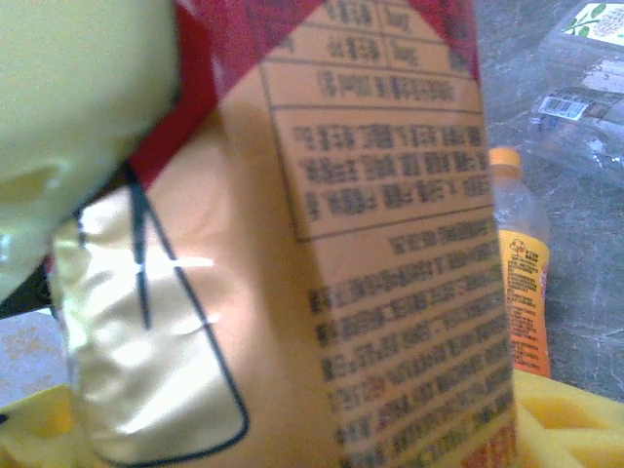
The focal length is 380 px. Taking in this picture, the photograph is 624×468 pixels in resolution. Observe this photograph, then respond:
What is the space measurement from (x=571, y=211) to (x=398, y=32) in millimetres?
281

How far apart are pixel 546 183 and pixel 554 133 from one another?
0.181ft

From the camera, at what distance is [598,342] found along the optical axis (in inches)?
8.97

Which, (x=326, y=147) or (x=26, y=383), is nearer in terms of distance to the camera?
(x=326, y=147)

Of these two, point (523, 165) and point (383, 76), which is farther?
point (523, 165)

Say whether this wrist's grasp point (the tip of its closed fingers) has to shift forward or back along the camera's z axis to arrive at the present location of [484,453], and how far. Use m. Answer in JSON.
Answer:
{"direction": "back", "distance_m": 0.039}

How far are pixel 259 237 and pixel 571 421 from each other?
65 mm

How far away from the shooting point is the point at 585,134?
23.5cm

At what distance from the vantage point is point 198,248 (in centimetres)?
4.5

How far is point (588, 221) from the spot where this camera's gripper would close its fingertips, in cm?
25.8

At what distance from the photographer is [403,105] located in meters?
0.054

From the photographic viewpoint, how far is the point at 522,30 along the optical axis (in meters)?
0.391

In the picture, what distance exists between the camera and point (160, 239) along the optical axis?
0.147 ft

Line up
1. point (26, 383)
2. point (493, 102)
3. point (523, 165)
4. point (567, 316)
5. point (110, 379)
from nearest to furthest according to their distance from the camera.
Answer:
point (110, 379) → point (567, 316) → point (523, 165) → point (493, 102) → point (26, 383)

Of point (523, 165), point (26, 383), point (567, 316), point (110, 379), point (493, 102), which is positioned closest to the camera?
point (110, 379)

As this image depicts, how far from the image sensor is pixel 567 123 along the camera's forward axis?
0.246 metres

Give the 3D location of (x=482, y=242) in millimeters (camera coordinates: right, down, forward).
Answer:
(26, 2, 60)

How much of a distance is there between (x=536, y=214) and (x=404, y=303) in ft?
0.805

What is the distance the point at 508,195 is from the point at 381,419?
0.252 meters

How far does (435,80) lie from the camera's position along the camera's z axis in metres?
0.057

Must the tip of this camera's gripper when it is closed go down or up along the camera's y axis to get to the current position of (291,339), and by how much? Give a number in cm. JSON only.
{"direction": "up", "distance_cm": 2.2}

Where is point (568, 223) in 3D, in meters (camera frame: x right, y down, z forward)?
(0.182, -0.005, 0.271)

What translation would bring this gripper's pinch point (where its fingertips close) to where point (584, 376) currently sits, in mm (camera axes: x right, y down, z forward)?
(160, 52, 131)

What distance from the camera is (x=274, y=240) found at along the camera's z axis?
0.045 meters

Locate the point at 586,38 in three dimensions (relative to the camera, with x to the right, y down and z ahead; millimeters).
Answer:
(189, -134, 264)

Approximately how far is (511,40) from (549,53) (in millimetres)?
127

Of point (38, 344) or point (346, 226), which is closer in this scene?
point (346, 226)
